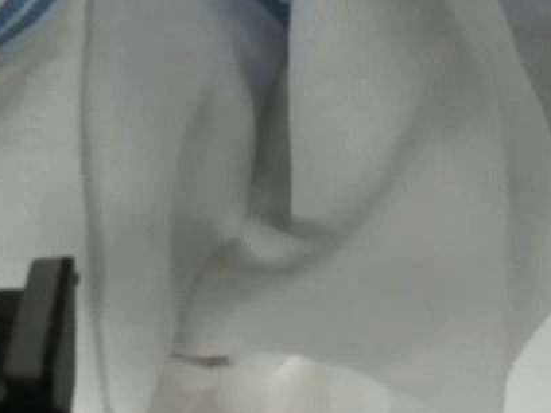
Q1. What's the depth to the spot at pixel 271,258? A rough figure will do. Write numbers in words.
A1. Seven inches

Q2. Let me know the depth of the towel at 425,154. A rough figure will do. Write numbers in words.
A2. Seven inches

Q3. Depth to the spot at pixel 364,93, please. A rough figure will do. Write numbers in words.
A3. Seven inches

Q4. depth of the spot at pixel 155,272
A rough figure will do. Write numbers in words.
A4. Seven inches

